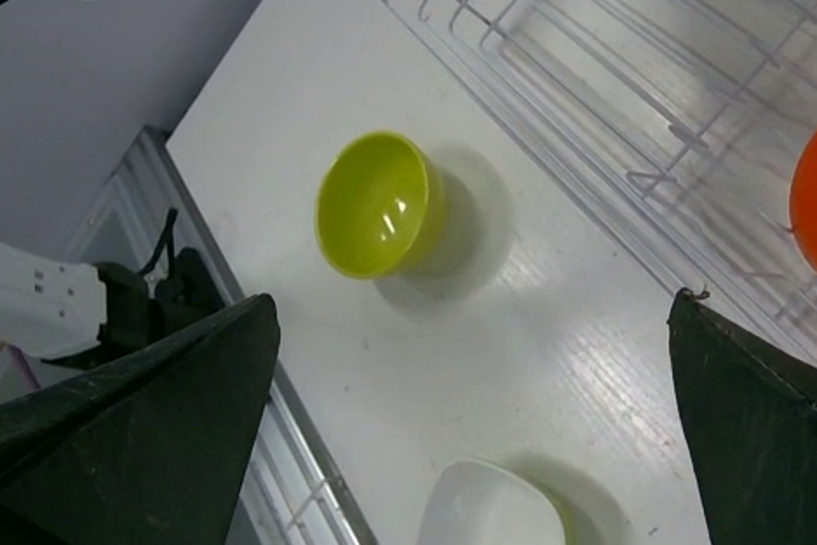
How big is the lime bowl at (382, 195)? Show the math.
Actual size ≈ 10.9 cm
Edge pixels: (380, 133), (380, 275)
Apparent size = 275 - 133 = 142 px
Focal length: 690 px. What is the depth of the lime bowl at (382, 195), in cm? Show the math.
Depth = focal length × actual size / apparent size = 690 × 10.9 / 142 = 53.0 cm
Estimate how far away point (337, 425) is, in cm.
55.9
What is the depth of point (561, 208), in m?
0.485
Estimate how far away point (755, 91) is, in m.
0.427
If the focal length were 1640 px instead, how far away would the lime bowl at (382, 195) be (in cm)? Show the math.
Depth = focal length × actual size / apparent size = 1640 × 10.9 / 142 = 125.9 cm
